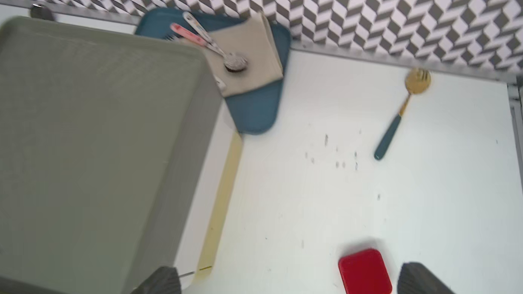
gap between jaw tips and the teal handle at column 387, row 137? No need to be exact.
38 centimetres away.

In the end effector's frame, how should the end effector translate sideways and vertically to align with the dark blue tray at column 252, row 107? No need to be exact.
Shift 4 centimetres to the left and 8 centimetres down.

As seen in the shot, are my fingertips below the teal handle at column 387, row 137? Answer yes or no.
Yes.

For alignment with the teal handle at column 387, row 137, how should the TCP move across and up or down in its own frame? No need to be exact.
The sideways and vertical offset from the gripper's axis to the teal handle at column 387, row 137 is 19 centimetres to the right and 11 centimetres down.

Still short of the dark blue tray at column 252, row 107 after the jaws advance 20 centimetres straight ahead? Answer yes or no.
yes

